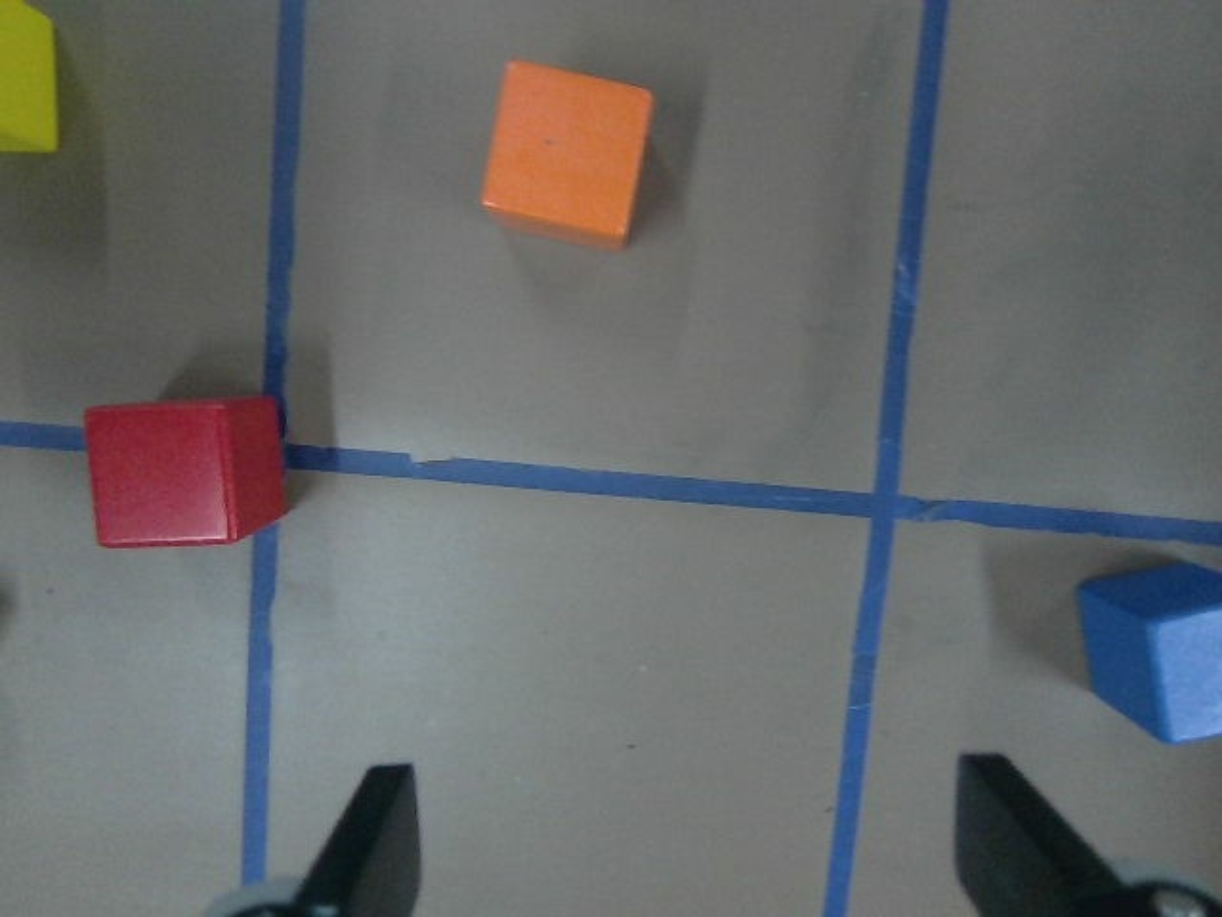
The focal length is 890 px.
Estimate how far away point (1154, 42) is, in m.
0.335
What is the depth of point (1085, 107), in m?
0.337
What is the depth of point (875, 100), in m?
0.335
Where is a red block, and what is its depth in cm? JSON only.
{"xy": [188, 472], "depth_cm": 29.6}
